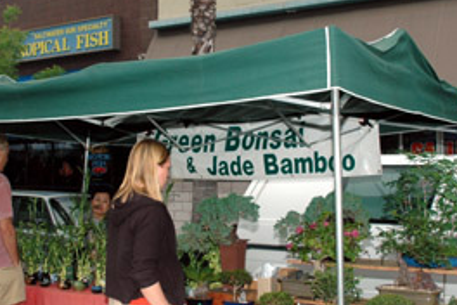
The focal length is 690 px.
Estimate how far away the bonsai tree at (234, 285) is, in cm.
503.1
